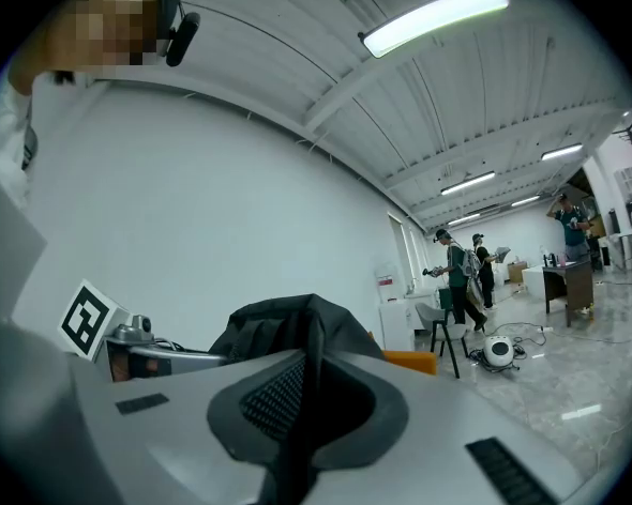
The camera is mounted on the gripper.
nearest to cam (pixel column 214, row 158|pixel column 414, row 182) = Pixel column 214, row 158
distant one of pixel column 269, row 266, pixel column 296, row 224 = Pixel column 296, row 224
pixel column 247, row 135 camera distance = 45.5 inches
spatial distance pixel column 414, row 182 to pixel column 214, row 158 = 131.6 inches
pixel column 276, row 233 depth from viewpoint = 42.8 inches
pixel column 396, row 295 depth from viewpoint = 64.2 inches
